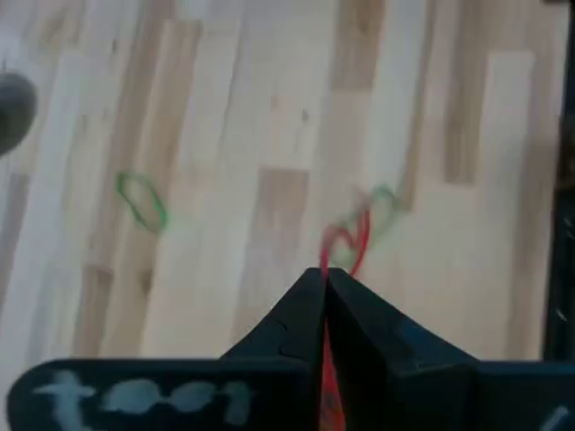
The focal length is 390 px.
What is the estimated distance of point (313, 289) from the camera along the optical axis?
0.295ft

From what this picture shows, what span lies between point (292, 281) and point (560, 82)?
0.256 metres

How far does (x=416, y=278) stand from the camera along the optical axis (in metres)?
0.296

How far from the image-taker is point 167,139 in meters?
0.379

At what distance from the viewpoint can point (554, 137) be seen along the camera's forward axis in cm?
28.3

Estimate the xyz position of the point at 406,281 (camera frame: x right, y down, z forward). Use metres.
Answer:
(0.092, 0.051, 0.298)

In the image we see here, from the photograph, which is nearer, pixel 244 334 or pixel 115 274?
pixel 244 334

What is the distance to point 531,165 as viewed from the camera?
0.284 m

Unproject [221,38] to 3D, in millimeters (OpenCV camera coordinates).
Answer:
(-64, -171, 377)

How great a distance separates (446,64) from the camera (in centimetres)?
31.2

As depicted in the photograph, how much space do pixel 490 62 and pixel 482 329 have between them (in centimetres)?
20.6

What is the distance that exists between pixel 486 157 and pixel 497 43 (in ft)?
0.305

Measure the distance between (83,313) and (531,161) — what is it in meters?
0.416

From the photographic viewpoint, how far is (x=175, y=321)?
1.148ft

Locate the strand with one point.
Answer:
(325,260)

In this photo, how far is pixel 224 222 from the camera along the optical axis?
0.349m

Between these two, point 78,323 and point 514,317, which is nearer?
point 514,317

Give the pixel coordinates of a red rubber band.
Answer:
(344, 244)

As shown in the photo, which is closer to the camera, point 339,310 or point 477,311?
point 339,310
